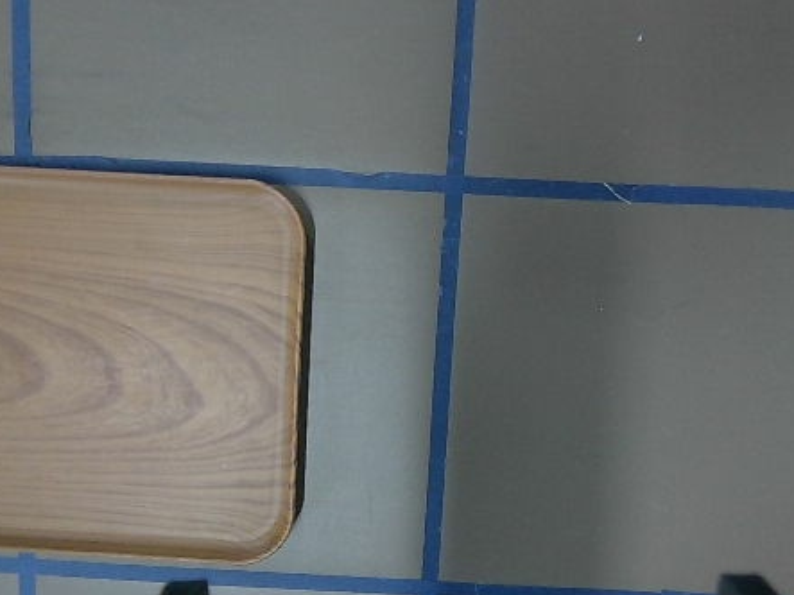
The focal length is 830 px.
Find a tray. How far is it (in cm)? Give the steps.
Pixel: (60, 352)
Edge pixels: (43, 546), (66, 171)
Size in pixels = sqrt((66 - 43)^2 + (546 - 171)^2) = 376 px
Physical size ≈ 22.6 cm
Depth = focal length * physical size / size in pixels = 830 * 22.6 / 376 = 49.9 cm
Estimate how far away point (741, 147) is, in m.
0.47
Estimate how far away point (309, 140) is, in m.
0.47
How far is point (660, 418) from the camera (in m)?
0.49
